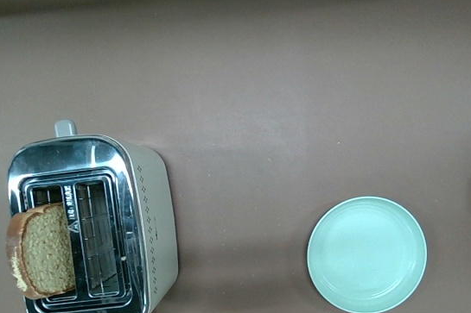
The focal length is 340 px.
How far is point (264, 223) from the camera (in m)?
0.575
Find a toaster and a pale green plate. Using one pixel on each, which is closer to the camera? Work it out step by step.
Toaster: pixel (101, 234), depth ≈ 43.4 cm
Pale green plate: pixel (367, 254), depth ≈ 56.9 cm
Compare the depths: 43.4 < 56.9
Closer to the camera: toaster
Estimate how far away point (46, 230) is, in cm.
38.6
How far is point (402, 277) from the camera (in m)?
0.568
